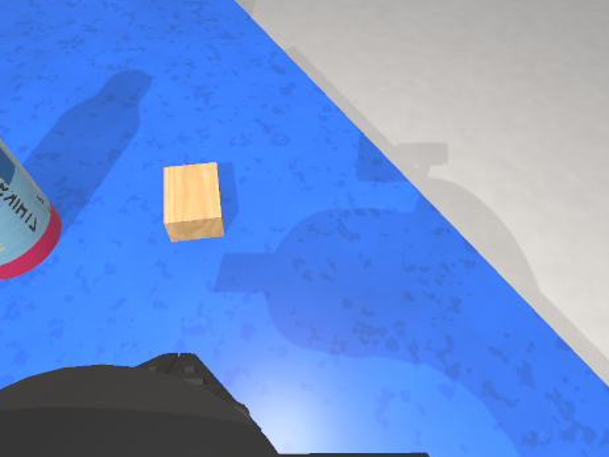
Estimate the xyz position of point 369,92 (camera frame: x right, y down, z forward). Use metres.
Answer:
(0.243, -0.515, 1.478)

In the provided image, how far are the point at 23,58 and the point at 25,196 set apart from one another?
0.19m

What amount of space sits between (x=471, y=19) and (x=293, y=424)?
6.754 ft

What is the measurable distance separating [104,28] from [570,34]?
208.2cm

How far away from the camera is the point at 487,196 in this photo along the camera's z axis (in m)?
1.27

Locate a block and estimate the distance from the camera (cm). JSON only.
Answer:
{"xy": [193, 202], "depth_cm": 21.2}

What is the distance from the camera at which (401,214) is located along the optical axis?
247 millimetres

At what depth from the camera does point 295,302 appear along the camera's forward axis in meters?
0.21

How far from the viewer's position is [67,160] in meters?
0.24

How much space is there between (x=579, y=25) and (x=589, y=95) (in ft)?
1.63

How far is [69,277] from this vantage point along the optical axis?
0.20 metres

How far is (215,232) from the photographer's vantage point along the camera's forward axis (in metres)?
0.22

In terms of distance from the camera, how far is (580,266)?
1172mm

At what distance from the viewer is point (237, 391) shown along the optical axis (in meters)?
0.19

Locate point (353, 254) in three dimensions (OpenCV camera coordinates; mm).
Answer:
(27, 15, 229)
